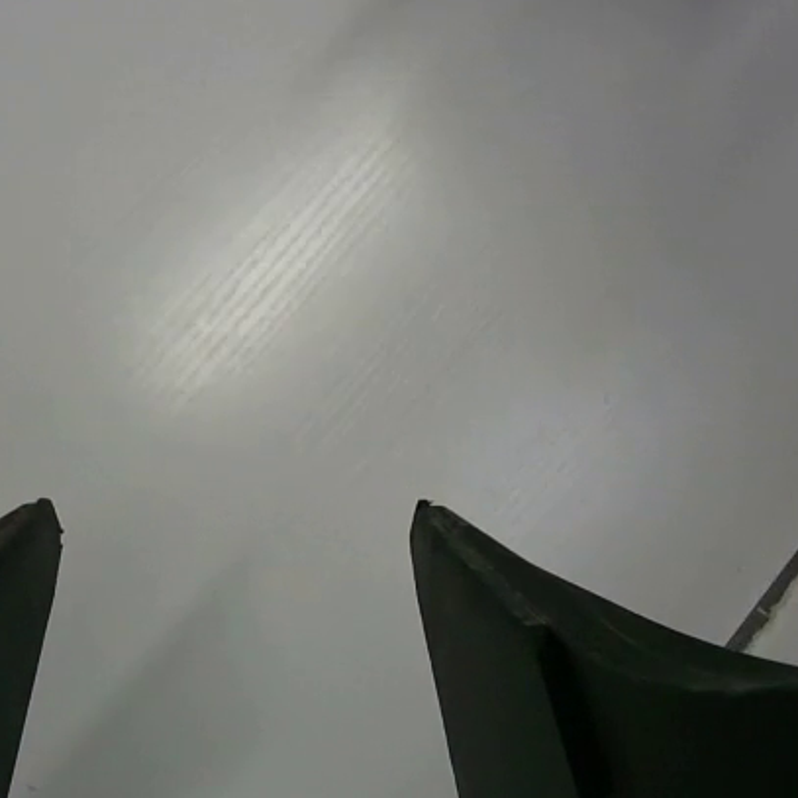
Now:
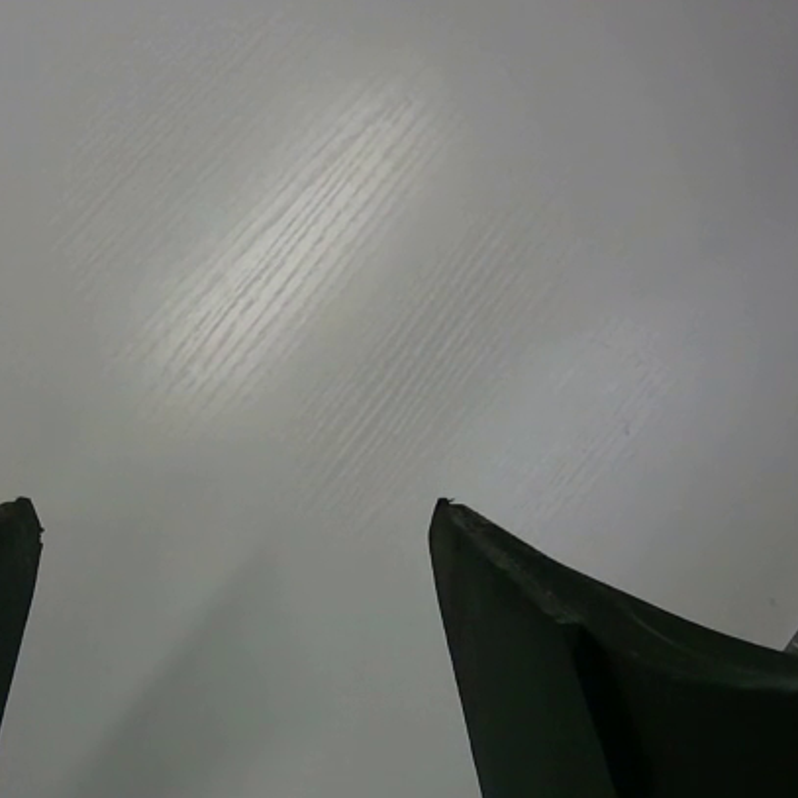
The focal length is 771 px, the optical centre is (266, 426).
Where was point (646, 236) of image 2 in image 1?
[630, 216]
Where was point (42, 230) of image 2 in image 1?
[62, 181]
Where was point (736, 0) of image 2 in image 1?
[720, 3]
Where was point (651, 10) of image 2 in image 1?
[641, 7]
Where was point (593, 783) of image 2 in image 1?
on the gripper
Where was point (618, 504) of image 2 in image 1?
[597, 467]
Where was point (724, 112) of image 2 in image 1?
[706, 106]
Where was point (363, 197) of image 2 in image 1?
[366, 166]
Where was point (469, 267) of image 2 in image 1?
[464, 237]
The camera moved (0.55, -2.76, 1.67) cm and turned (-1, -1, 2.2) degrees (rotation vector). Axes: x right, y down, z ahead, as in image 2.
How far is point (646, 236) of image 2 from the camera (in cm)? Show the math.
In image 1: (630, 216)
Lens distortion: small
Without the rotation = (630, 216) rotated by (1, 1, -2.2) degrees = (640, 185)
Parallax in y = 185 - 236 = -51 px
Pixels from centre = 185 - 426 = -241 px
Depth = (focal length × move down - pixels from centre × move ahead) / parallax = (771 × (-2.76) - (-241) × 1.67) / (-51) = (-2127.96 - (-402.47)) / (-51) = -1725.49 / (-51) = 33.8 cm
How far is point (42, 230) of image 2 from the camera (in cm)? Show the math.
In image 1: (62, 181)
Lens distortion: small
Without the rotation = (62, 181) rotated by (1, 1, -2.2) degrees = (66, 175)
Parallax in y = 175 - 230 = -55 px
Pixels from centre = 175 - 426 = -251 px
Depth = (focal length × move down - pixels from centre × move ahead) / parallax = (771 × (-2.76) - (-251) × 1.67) / (-55) = (-2127.96 - (-419.17)) / (-55) = -1708.79 / (-55) = 31.1 cm
